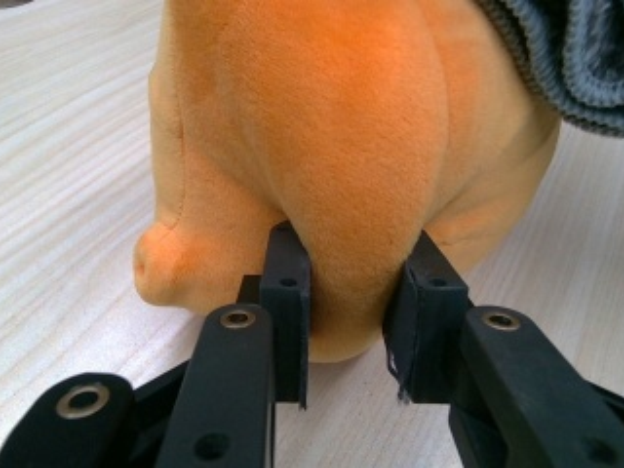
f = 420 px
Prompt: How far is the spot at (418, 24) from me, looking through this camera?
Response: 7.2 cm

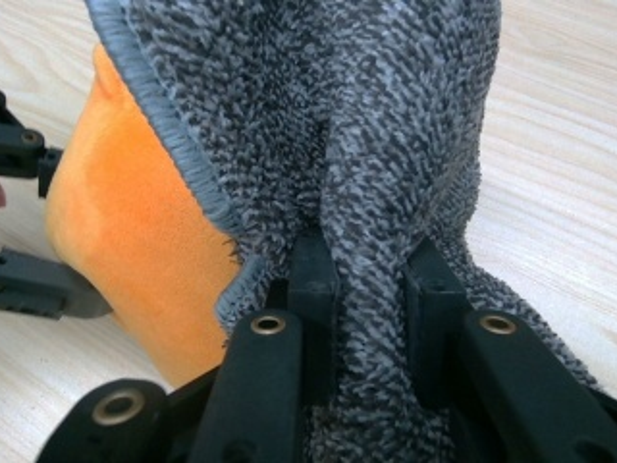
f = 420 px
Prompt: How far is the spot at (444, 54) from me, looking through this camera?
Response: 7.8 cm

